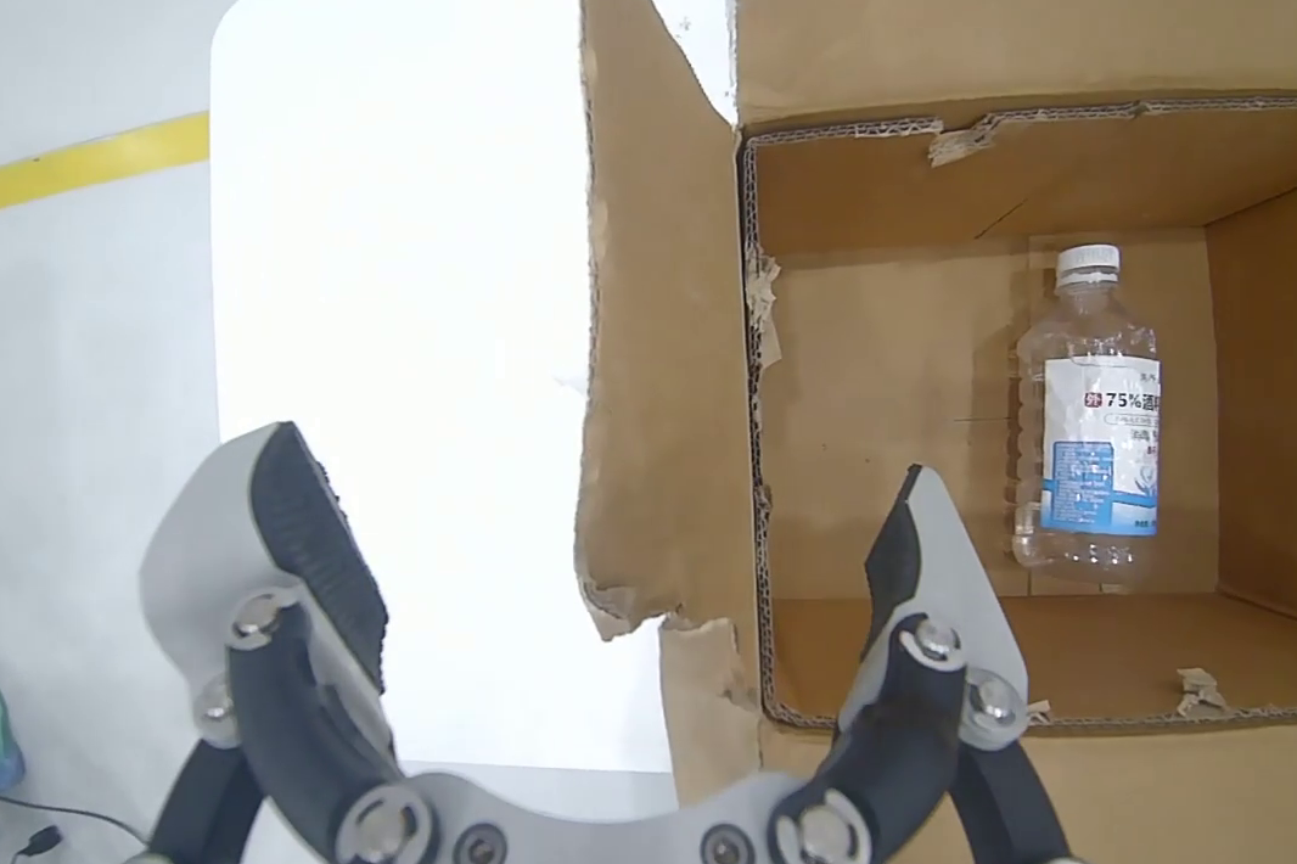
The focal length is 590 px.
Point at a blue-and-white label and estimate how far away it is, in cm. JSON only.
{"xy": [1104, 403], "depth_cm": 29.0}
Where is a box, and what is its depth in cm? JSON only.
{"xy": [1017, 28], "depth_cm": 19.5}
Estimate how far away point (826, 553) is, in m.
0.370
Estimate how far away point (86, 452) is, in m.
1.153
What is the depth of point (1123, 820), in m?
0.192
